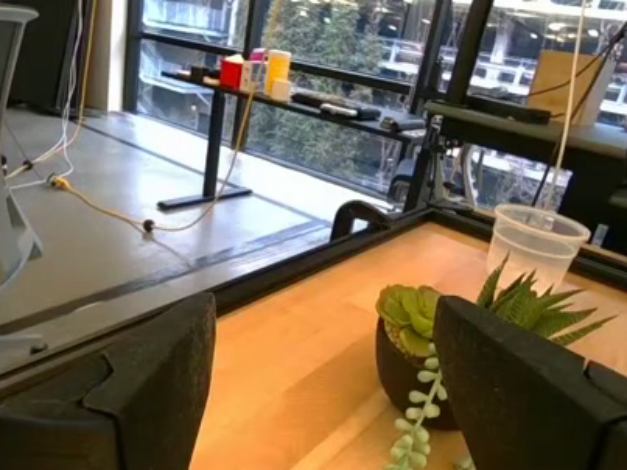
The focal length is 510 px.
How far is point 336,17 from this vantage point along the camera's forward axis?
3200 millimetres

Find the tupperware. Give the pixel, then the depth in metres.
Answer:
[537,248], 0.597 metres

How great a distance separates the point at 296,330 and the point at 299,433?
0.12 meters

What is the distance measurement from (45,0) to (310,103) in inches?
87.81

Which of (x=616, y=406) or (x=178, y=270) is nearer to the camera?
(x=616, y=406)

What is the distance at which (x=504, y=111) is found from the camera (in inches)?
44.98

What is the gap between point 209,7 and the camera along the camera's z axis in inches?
143.60

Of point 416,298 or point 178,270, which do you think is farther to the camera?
point 178,270

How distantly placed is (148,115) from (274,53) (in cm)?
216.6

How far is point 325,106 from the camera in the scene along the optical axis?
2167 mm

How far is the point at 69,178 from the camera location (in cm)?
296.7

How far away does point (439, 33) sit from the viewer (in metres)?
2.80

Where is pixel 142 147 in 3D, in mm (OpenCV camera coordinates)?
(-1319, -676, 3793)

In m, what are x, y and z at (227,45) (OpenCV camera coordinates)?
(-0.632, -1.388, 3.646)

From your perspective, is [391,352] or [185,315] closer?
[185,315]

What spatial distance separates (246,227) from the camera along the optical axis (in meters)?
2.73

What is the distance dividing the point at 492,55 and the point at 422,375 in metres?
2.92

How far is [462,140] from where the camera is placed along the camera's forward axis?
1156mm
